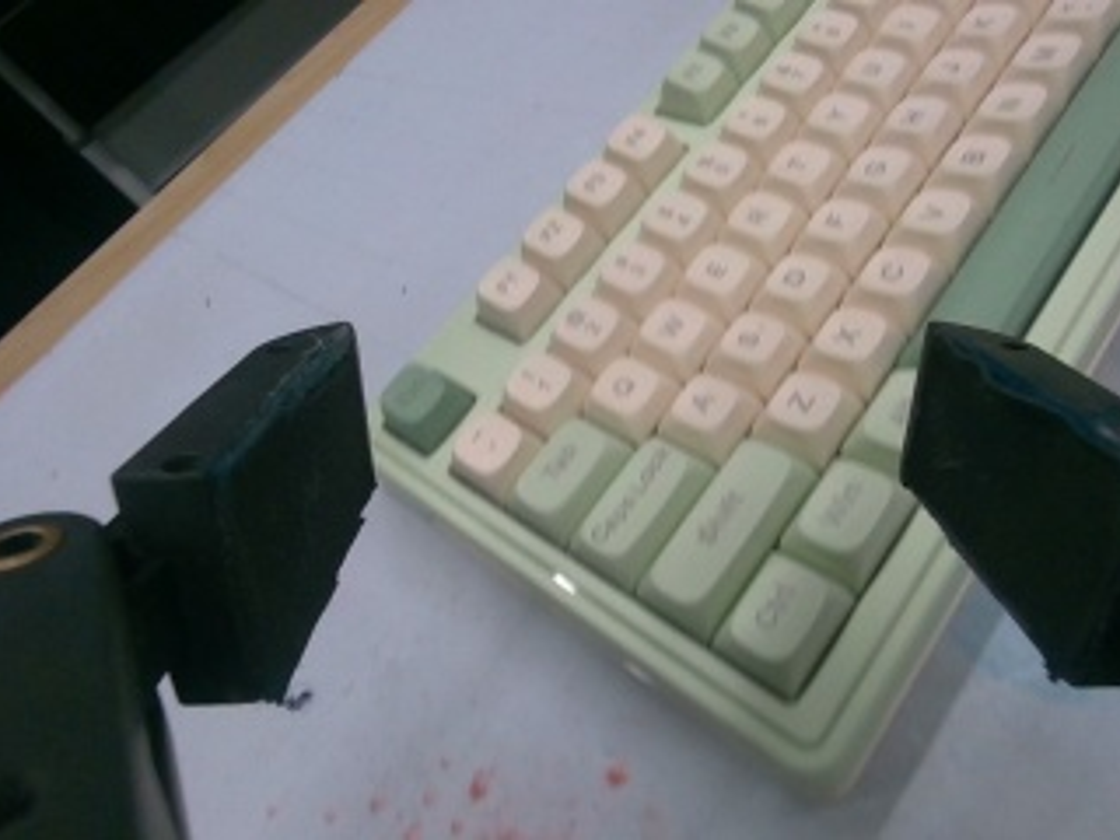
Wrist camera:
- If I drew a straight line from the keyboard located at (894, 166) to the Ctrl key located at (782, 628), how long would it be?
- 11.6cm
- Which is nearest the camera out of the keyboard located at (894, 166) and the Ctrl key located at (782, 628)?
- The Ctrl key
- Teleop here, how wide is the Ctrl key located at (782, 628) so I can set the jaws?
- 1.7cm
